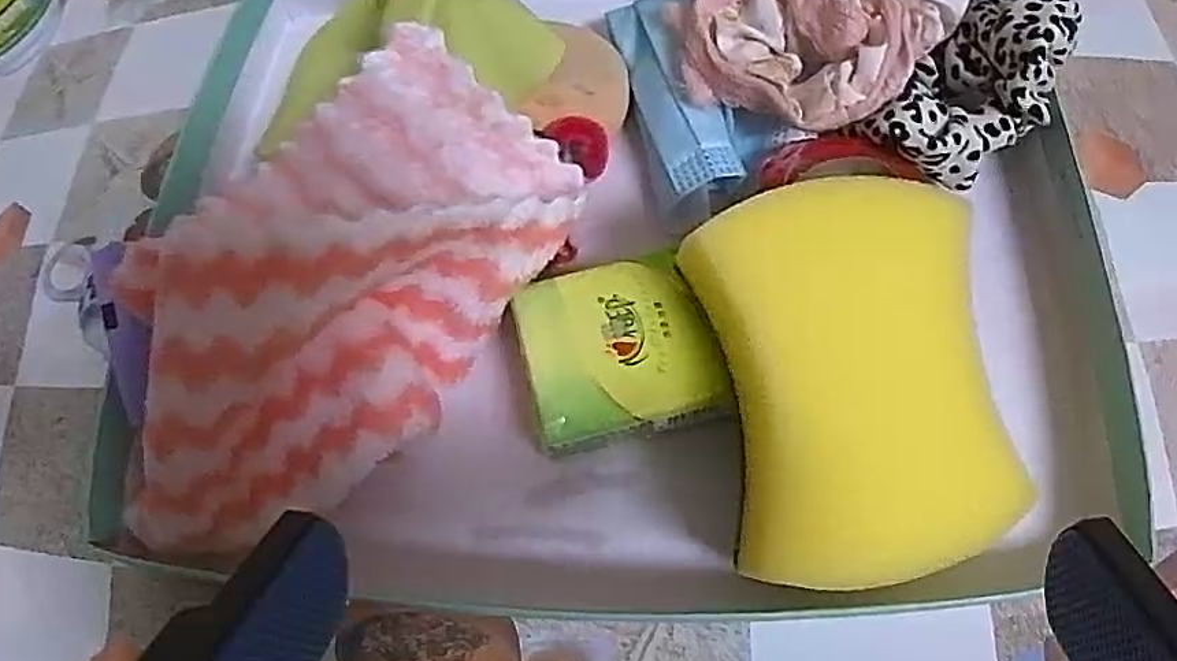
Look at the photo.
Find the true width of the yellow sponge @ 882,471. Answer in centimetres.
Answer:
~6.1 centimetres
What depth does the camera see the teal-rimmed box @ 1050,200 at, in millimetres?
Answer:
~256 millimetres
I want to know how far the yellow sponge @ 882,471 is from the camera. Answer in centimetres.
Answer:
~18.4 centimetres
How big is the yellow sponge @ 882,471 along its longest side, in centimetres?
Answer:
~9.8 centimetres
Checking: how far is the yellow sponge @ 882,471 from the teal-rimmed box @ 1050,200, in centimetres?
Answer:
~12.4 centimetres
